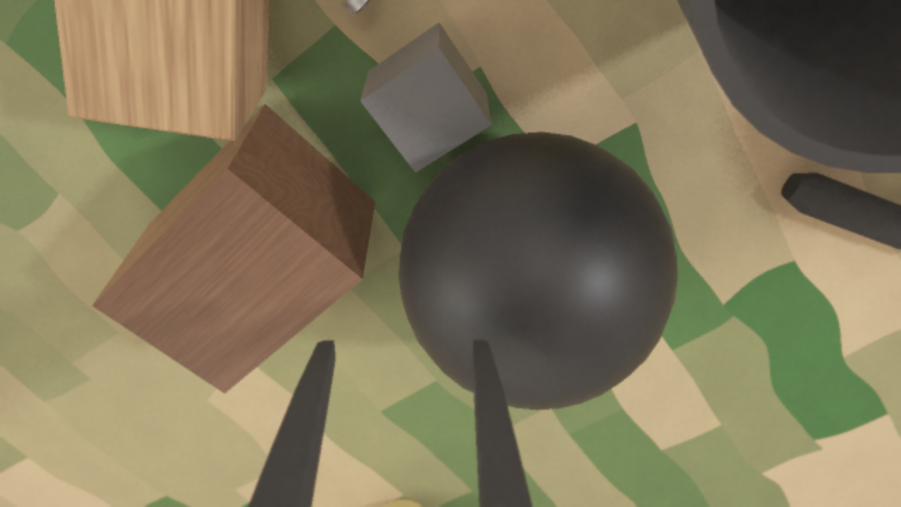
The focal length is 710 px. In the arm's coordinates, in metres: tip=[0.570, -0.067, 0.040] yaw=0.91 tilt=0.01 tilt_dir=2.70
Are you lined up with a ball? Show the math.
Ball: pixel (539, 268)
Where the gripper would land: (408, 277)
Gap right in the image: about 0.027 m
Gap up in the image: about 0.012 m
Image right, in the arm's axes = (cos(yaw), sin(yaw)) = (cos(0.91), sin(0.91)) = (0.614, 0.790)
Image up, in the arm's axes = (-sin(yaw), cos(yaw)) = (-0.790, 0.614)
Move = gap right * image right + gap up * image up = 0.027 * (0.614, 0.790) + 0.012 * (-0.790, 0.614) = (0.007, 0.029) m
New position = tip + move = (0.570, -0.067) + (0.007, 0.029) = (0.577, -0.038) m
Length of the move = sqrt(0.007^2 + 0.029^2) = 0.030 m
Lined up (within 0.02 m)? 0.030 >= 0.02, so no
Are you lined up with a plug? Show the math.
Plug: pixel (845, 207)
Where the gripper would land: (408, 277)
Gap right in the image: about 0.117 m
Gap up in the image: about -0.002 m
Image right, in the arm's axes = (cos(yaw), sin(yaw)) = (cos(0.91), sin(0.91)) = (0.614, 0.790)
Image up, in the arm's axes = (-sin(yaw), cos(yaw)) = (-0.790, 0.614)
Move = gap right * image right + gap up * image up = 0.117 * (0.614, 0.790) + (-0.002) * (-0.790, 0.614) = (0.073, 0.091) m
New position = tip + move = (0.570, -0.067) + (0.073, 0.091) = (0.643, 0.024) m
Length of the move = sqrt(0.073^2 + 0.091^2) = 0.117 m
Lined up (within 0.02 m)? 0.117 >= 0.02, so no
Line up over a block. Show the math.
Block: pixel (427, 99)
Where the gripper would land: (408, 277)
Gap right in the image: about 0.004 m
Gap up in the image: about 0.032 m
Image right, in the arm's axes = (cos(yaw), sin(yaw)) = (cos(0.91), sin(0.91)) = (0.614, 0.790)
Image up, in the arm's axes = (-sin(yaw), cos(yaw)) = (-0.790, 0.614)
Move = gap right * image right + gap up * image up = 0.004 * (0.614, 0.790) + 0.032 * (-0.790, 0.614) = (-0.023, 0.023) m
New position = tip + move = (0.570, -0.067) + (-0.023, 0.023) = (0.547, -0.044) m
Length of the move = sqrt((-0.023)^2 + 0.023^2) = 0.033 m
Lined up to begin with (within 0.02 m)? 0.033 >= 0.02, so no
